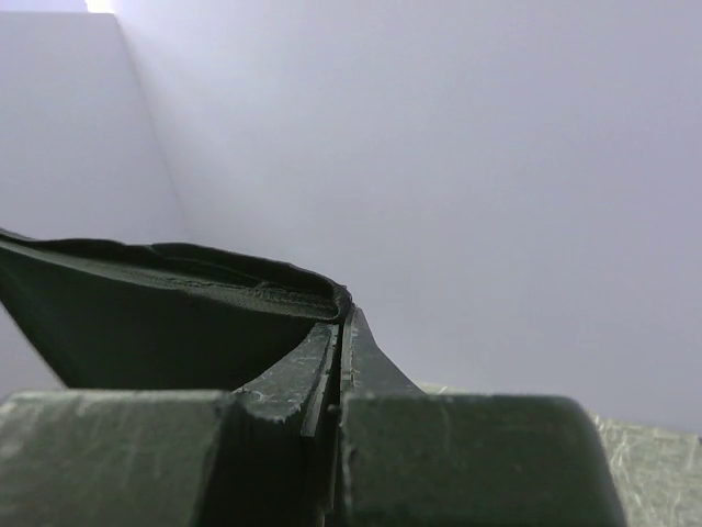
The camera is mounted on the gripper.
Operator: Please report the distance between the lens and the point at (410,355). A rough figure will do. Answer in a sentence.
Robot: It's 1.01 meters away.
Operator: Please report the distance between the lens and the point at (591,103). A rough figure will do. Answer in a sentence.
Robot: It's about 0.64 meters away.
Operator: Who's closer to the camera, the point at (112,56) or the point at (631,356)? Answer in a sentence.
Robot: The closer one is the point at (631,356).
